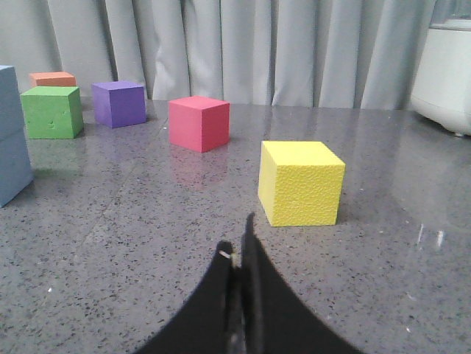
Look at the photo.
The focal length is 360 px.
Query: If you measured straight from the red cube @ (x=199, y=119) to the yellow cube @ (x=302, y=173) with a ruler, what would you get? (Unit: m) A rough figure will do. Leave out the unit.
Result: 0.20
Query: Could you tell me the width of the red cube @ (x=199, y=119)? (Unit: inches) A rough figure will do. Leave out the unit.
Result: 3
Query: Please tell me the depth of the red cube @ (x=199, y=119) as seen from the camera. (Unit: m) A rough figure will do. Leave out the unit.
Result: 0.47
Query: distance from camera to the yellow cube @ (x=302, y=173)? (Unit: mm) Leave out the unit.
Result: 302
